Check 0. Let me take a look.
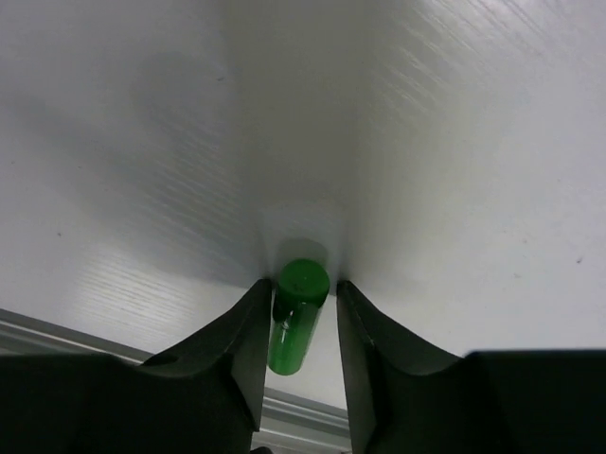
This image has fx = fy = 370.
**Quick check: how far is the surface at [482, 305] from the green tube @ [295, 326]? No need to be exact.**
About 0.08 metres.

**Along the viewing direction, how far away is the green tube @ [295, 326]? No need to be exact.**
About 0.14 metres.

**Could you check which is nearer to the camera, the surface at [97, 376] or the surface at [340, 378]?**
The surface at [97, 376].

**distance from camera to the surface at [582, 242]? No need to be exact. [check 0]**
About 0.12 metres.

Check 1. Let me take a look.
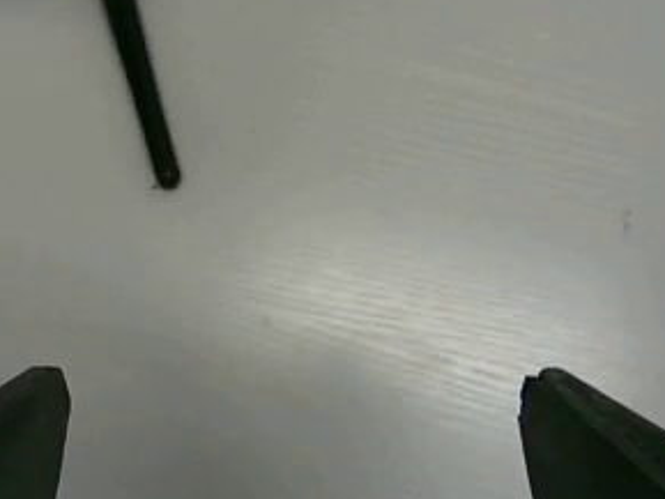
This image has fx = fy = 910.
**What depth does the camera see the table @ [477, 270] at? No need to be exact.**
About 0.35 metres.

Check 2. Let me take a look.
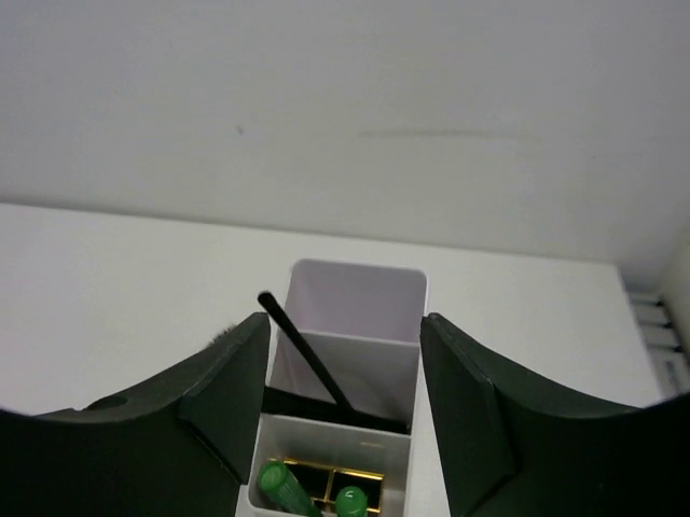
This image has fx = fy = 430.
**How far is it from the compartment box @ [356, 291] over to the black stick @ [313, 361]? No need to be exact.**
About 0.07 metres.

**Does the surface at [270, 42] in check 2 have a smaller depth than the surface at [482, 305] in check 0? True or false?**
False.

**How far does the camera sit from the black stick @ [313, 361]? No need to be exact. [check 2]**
About 0.27 metres.

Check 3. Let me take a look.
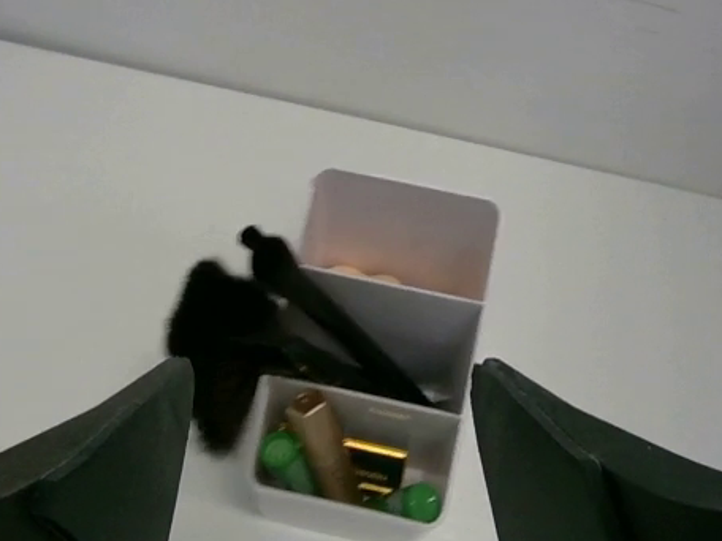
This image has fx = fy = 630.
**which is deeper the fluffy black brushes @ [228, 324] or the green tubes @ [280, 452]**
The green tubes.

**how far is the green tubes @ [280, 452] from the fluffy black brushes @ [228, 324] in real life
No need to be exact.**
About 0.08 metres.

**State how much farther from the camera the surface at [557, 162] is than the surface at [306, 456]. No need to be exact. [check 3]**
About 0.22 metres.

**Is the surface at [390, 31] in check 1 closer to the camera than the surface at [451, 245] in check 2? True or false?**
True.

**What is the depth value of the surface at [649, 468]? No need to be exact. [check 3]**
About 0.08 metres.

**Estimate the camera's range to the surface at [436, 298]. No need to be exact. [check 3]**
About 0.30 metres.

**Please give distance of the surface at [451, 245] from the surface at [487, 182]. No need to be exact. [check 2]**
About 0.09 metres.

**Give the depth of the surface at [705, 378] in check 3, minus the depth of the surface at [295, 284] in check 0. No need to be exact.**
0.29 metres.

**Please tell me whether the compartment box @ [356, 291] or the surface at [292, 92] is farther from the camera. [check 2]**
The surface at [292, 92].

